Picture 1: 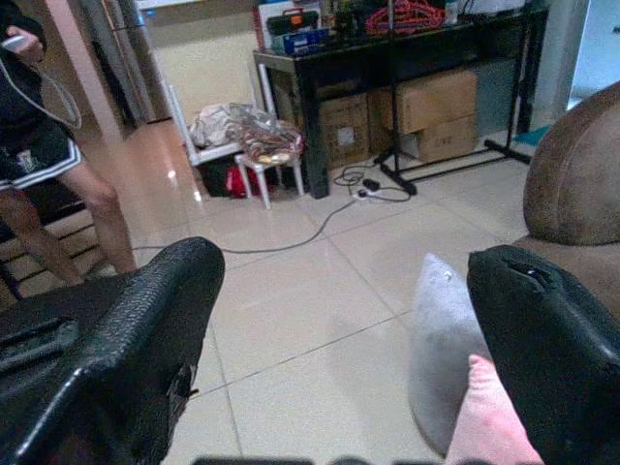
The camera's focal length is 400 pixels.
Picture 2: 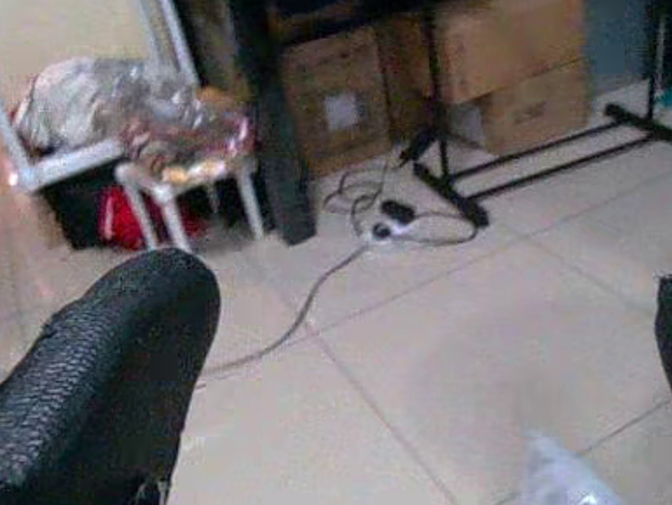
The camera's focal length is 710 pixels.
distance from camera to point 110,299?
Around 8.2cm.
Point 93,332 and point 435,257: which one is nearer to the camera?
Point 93,332.
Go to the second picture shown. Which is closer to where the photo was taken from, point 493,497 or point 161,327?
Point 161,327.
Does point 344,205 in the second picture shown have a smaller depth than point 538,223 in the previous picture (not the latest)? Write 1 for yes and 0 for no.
0
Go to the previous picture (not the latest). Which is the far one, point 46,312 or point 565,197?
Point 46,312.
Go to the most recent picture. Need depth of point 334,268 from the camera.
Around 163.9cm.
